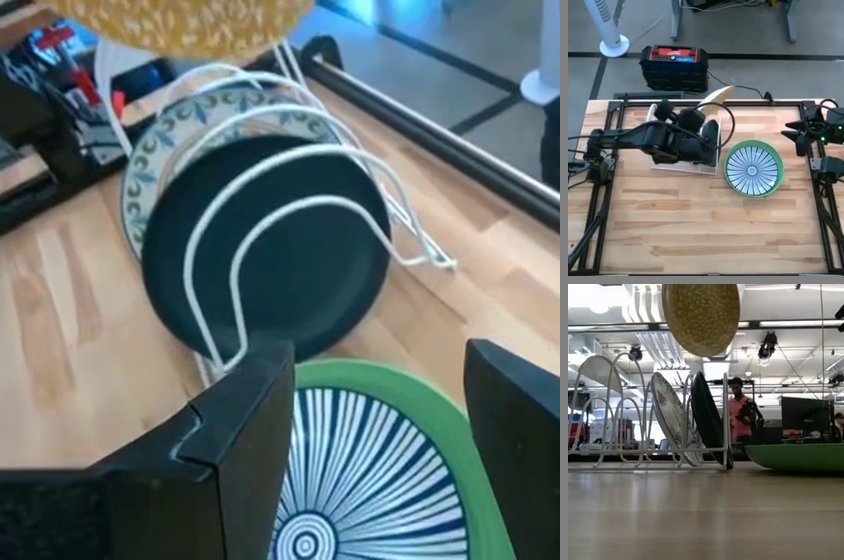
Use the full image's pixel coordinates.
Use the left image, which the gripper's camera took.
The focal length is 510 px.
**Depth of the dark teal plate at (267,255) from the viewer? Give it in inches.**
I'd say 15 inches.

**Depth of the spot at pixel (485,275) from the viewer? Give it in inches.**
I'd say 17 inches.

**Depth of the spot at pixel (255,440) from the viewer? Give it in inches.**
I'd say 3 inches.

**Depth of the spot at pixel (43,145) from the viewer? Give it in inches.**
I'd say 28 inches.

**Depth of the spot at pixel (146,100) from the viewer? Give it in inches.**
I'd say 35 inches.

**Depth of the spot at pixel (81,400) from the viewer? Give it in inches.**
I'd say 20 inches.

